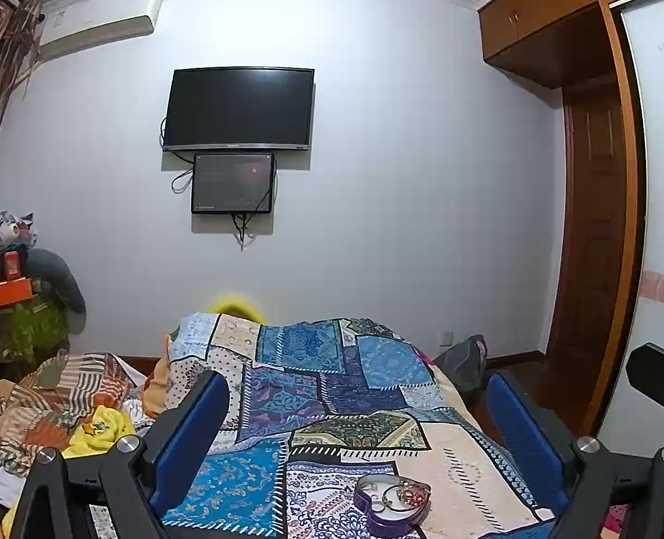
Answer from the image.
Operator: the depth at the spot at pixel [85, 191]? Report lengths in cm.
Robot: 139.5cm or so.
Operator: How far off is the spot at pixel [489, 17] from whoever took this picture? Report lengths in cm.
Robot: Maybe 148.3cm.
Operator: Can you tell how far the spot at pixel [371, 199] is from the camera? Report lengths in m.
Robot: Looks like 1.683m.
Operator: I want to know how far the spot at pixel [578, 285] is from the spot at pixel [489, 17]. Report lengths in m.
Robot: I'd say 1.826m.
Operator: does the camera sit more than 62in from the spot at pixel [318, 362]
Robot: No.
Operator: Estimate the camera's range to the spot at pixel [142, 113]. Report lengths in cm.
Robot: Depth: 139.7cm.
